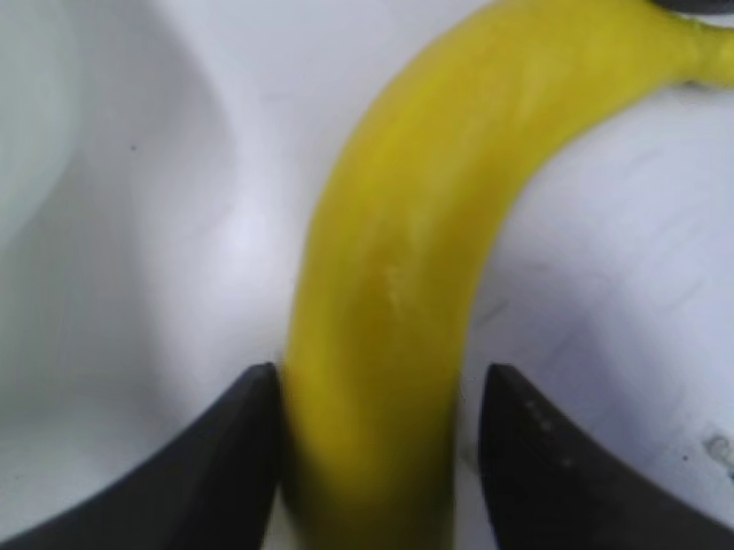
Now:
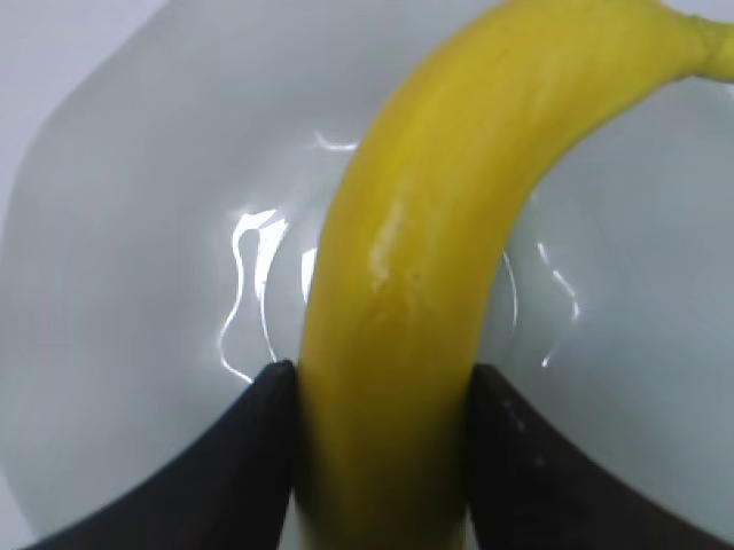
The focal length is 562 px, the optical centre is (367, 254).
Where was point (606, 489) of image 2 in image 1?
on the gripper
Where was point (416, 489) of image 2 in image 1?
moved
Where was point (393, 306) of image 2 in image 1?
moved
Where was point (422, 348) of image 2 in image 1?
moved
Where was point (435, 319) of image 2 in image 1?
moved
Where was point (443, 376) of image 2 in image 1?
moved
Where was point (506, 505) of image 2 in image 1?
on the gripper
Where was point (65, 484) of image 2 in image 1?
out of view
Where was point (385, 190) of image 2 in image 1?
moved
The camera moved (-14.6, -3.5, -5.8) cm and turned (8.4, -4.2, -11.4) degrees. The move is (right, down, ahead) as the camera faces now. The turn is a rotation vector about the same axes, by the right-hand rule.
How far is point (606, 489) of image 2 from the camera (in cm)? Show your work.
In image 1: it moves with the camera, so can't triangulate
Estimated depth ≈ 7.4 cm
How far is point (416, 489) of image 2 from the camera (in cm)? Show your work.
In image 1: it moved, so can't triangulate
Estimated depth ≈ 10.0 cm
